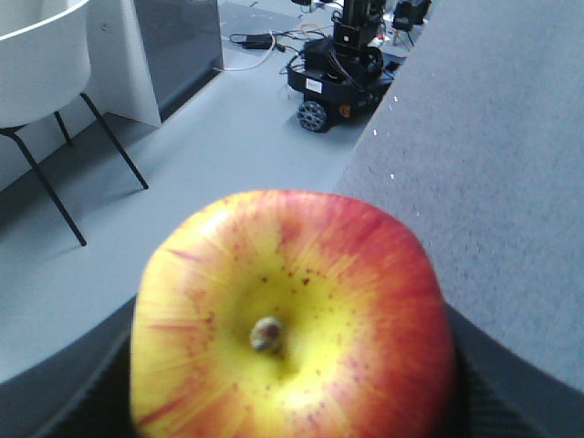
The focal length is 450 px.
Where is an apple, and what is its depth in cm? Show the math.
Pixel: (290, 315)
Opposite edges: (135, 313), (444, 313)
Size in pixels = 444 - 135 = 309 px
Physical size ~ 5.9 cm
Depth = focal length * physical size / size in pixels = 450 * 5.9 / 309 = 8.6 cm
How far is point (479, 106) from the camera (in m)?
0.832
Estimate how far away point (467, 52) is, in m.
0.985
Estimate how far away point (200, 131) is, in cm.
221.0
